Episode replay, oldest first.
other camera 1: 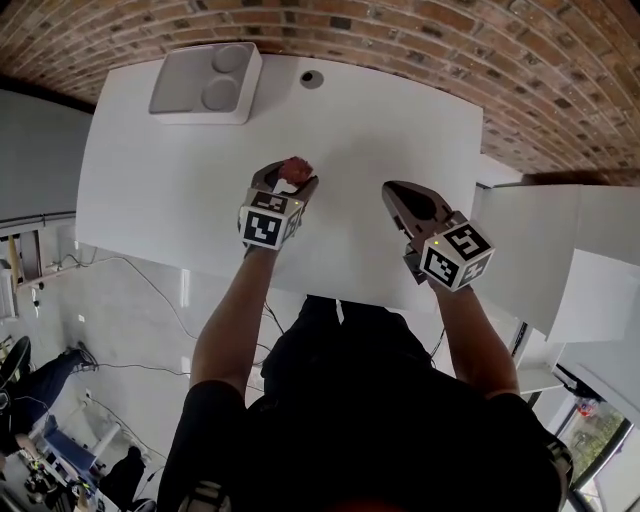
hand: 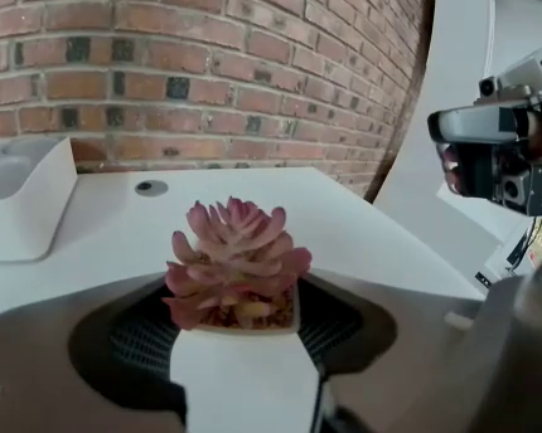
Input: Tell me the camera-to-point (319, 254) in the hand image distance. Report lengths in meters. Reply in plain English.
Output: Approximately 0.285 metres.
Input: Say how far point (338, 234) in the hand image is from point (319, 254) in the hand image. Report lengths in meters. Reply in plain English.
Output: Looks like 0.074 metres.
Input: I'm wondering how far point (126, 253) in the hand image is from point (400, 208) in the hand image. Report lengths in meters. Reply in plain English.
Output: Roughly 1.059 metres in a straight line.
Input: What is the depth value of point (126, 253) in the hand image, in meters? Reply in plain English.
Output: It's 0.187 metres away.
